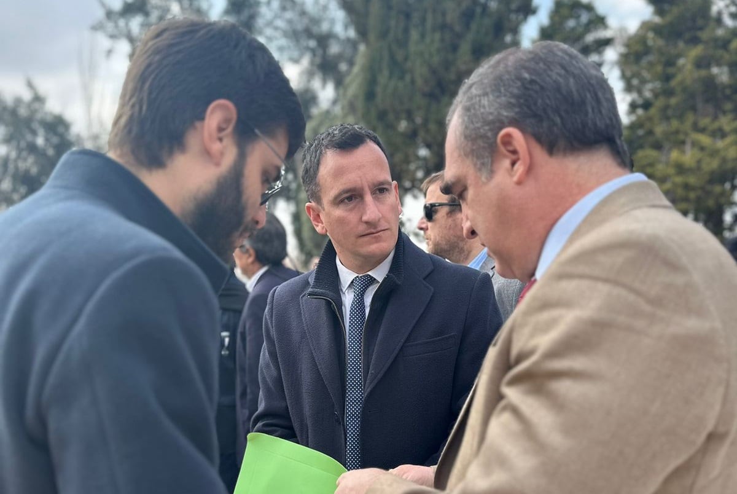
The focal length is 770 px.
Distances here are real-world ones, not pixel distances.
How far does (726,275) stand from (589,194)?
325 mm

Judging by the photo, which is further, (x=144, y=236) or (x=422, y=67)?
(x=422, y=67)

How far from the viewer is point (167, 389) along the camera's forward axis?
4.53 feet

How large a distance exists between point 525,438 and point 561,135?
2.17ft

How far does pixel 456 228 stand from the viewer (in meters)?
4.81

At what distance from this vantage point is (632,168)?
1895mm

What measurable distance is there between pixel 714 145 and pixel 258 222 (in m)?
24.0

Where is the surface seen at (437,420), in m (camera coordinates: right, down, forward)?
(0.26, 0.65, 2.87)

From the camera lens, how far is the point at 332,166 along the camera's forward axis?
330cm

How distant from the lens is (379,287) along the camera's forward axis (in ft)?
9.82

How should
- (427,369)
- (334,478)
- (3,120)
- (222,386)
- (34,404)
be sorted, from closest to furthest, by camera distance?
(34,404) < (334,478) < (427,369) < (222,386) < (3,120)

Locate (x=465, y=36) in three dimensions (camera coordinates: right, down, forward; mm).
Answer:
(3216, -6994, 25625)

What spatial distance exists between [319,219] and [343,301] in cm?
57

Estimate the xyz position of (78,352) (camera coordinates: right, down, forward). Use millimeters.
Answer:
(-500, 183, 1330)

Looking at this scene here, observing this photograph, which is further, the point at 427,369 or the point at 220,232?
the point at 427,369

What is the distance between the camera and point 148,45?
5.81 ft

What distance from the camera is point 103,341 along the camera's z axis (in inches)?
52.3

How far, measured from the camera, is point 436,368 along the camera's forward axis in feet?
9.42

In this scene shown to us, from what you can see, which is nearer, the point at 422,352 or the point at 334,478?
the point at 334,478

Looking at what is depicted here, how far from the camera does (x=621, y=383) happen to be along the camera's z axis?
1.40 metres

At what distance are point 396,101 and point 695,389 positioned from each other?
24439 mm

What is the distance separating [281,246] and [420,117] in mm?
20221

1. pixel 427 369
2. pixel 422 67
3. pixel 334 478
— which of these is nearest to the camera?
pixel 334 478
